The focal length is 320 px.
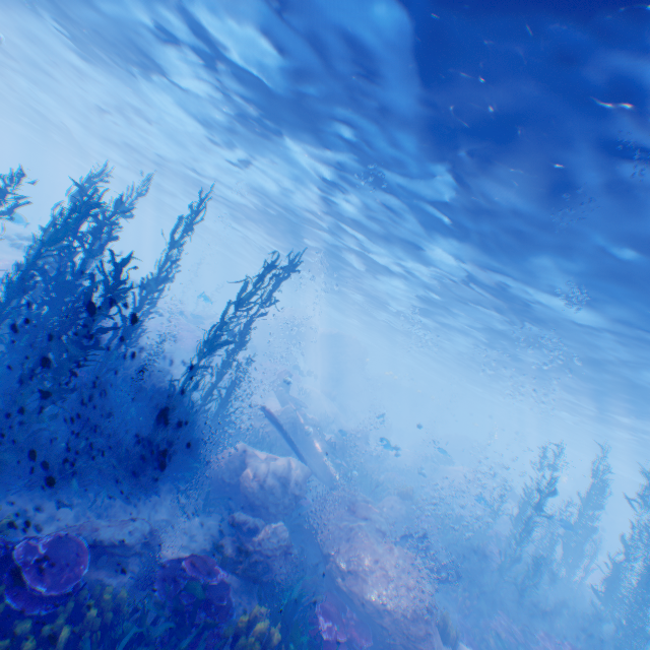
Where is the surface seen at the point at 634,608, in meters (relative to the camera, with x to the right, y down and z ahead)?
(10.59, 9.72, 11.12)

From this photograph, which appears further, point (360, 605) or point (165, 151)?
point (165, 151)

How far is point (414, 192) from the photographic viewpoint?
1212cm

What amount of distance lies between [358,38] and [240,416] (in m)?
25.6

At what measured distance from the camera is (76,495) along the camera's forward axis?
7.93m

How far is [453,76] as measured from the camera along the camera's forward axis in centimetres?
738

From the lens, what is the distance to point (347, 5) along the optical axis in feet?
23.4

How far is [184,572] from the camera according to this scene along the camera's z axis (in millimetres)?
6934

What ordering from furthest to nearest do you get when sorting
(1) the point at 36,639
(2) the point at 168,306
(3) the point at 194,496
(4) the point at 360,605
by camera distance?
1. (2) the point at 168,306
2. (3) the point at 194,496
3. (4) the point at 360,605
4. (1) the point at 36,639

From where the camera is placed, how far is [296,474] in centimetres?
1143

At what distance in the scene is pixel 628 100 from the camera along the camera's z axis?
610 centimetres

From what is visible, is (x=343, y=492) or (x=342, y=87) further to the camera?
(x=343, y=492)

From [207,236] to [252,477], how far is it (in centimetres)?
4335

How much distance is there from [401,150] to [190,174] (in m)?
19.4

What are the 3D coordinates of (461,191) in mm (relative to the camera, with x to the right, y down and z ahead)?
(4518, -4418, 10750)

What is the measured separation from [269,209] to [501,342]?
1878 centimetres

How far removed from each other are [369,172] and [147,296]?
911 cm

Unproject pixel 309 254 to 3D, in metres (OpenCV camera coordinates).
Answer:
(-1.35, -6.04, 27.80)

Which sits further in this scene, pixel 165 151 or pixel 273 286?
pixel 165 151

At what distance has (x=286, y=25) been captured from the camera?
8.39 metres

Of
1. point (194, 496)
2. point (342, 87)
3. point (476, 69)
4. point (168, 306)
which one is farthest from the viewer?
point (168, 306)

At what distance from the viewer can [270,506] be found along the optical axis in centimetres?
1057

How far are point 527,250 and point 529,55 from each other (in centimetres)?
701
